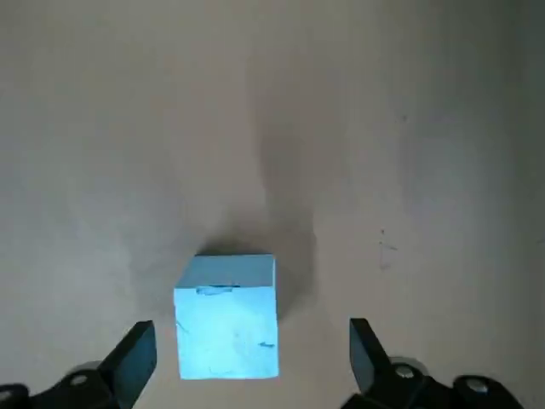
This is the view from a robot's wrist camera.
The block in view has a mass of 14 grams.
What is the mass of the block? The block has a mass of 14 grams.
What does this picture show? A light blue block sits on a plain, pale surface, with two dark gripper fingers reaching in from the bottom corners.
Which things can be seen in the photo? A block, two gripper fingers and a plain surface with a few small marks are in view.
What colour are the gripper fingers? Black
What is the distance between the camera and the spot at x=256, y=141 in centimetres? Somewhere near 22.6 centimetres.
